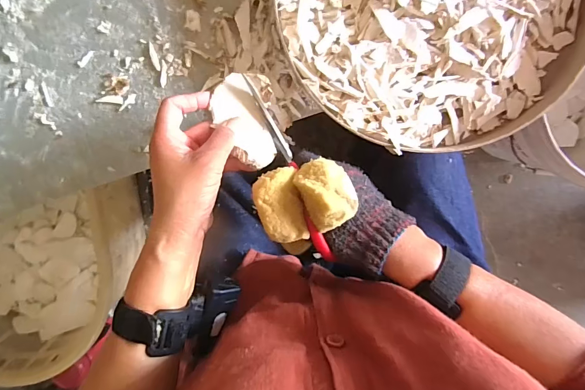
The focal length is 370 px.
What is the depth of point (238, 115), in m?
0.331
